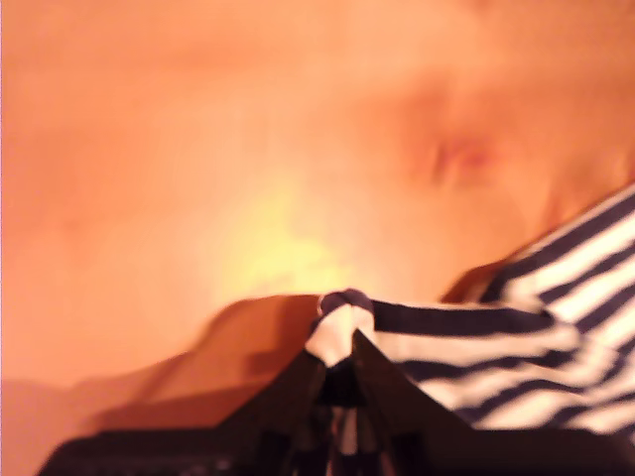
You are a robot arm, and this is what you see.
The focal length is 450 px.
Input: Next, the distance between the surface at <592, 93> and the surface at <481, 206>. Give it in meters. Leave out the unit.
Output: 0.119
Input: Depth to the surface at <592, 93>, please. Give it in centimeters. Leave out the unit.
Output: 26.9
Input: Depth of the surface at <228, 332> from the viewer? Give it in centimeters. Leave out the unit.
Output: 16.5
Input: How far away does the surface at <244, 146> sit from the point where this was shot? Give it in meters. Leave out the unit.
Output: 0.179
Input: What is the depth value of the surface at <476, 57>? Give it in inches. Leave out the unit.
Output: 9.3
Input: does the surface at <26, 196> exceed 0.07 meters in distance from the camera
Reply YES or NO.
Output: YES
